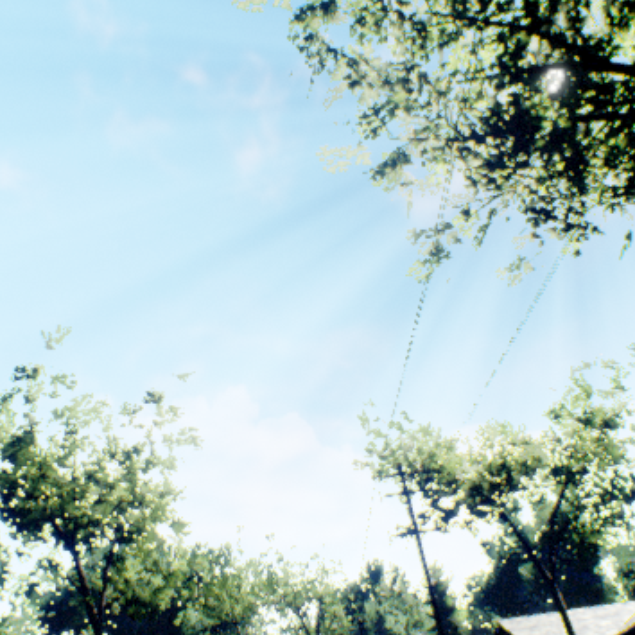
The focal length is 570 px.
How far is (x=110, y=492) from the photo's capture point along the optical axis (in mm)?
34786

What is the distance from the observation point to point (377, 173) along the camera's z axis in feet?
52.3

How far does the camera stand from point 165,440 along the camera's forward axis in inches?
1250

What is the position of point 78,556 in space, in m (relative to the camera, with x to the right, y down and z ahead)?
(-13.35, 13.21, 30.29)

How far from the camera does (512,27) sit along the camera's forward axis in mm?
9991

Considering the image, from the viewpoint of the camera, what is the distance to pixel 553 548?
32.3 metres

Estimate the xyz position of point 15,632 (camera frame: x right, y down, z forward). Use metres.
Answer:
(-39.40, 40.72, 70.21)

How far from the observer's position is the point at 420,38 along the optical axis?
11384 mm

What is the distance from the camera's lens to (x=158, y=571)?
39.4m

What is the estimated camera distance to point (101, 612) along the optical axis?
105 feet

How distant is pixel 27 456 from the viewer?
102ft
